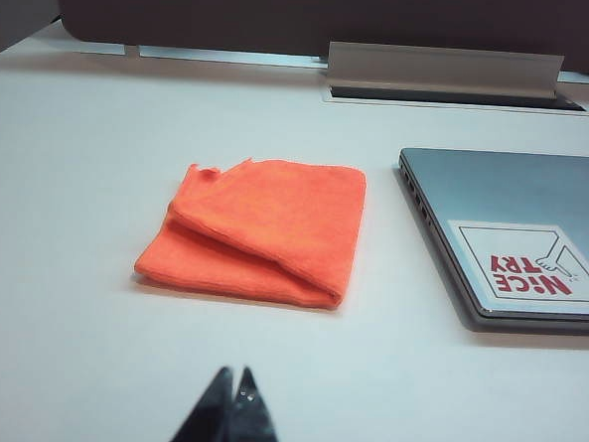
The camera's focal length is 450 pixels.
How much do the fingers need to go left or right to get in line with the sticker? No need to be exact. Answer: 18 cm right
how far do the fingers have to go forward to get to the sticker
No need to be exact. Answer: About 20 cm
